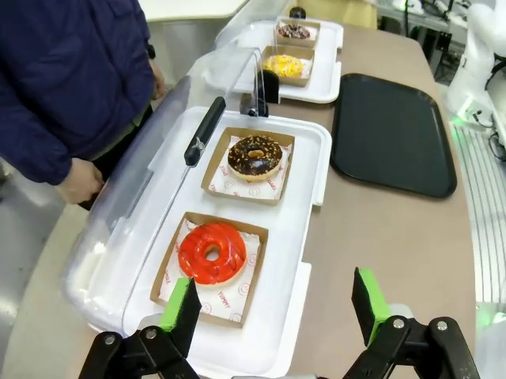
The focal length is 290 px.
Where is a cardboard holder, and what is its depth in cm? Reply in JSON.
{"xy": [285, 140], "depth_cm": 51.2}
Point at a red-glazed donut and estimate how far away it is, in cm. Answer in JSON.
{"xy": [208, 237], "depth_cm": 38.7}
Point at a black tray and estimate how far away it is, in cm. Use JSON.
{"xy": [389, 136], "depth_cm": 54.4}
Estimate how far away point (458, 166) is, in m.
0.491
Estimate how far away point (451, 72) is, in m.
2.449
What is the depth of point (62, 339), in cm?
107.4
